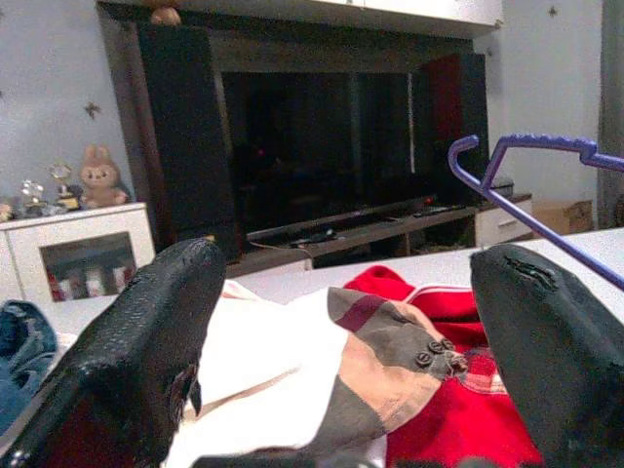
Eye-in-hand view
Along the viewing direction, how far away is pixel (145, 297)? I need it in centimetres.
6.9 centimetres.
What's the distance to pixel (287, 407) from the camera position? I need it in centimetres.
20.4 centimetres.
distance camera pixel (529, 346)
I need it in centimetres.
7.7 centimetres.
Is pixel (282, 306) further away from the camera than pixel (395, 408)? Answer yes or no.
Yes.
Pixel (604, 417) is how far from the camera? I need it in centimetres.
6.2 centimetres.
Need depth of pixel (558, 301) from the camera. I need it in centimetres.
7.0 centimetres.
